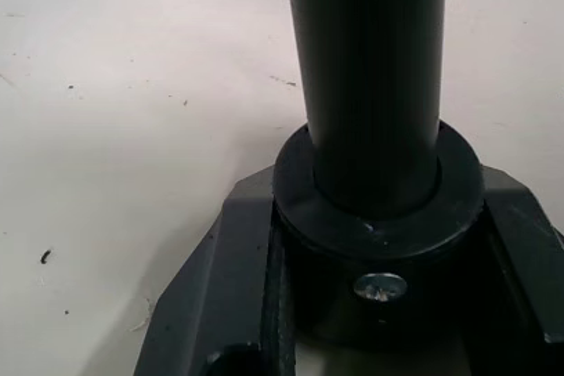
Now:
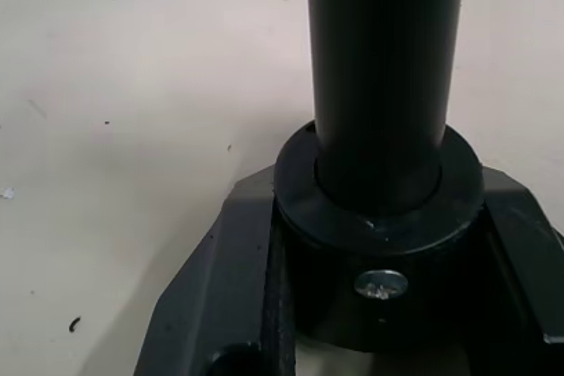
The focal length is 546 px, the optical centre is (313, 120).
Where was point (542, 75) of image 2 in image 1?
[474, 34]
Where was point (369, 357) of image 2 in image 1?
moved
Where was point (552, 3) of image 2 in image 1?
out of view
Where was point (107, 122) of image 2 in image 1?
[73, 91]
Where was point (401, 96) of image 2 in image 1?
on the gripper
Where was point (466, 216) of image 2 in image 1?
on the gripper
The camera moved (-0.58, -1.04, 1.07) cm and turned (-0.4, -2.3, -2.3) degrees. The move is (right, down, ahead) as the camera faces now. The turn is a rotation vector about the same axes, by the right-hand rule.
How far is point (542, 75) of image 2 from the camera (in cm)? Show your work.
Same point in image 1: (474, 34)
Lens distortion: small
Without the rotation = (474, 34) rotated by (0.4, 2.3, 2.3) degrees = (502, 36)
Disparity in x = 502 - 542 = -40 px
Pixels from centre = 502 - 313 = 189 px
Depth = (focal length * move right - pixels from centre * move ahead) / disparity = (546 * (-0.58) - 189 * 1.07) / (-40) = (-316.68 - 202.23) / (-40) = -518.91 / (-40) = 13.0 cm
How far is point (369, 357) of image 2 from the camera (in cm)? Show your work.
Same point in image 1: it moved, so can't triangulate
Depth by eye ~ 8.6 cm
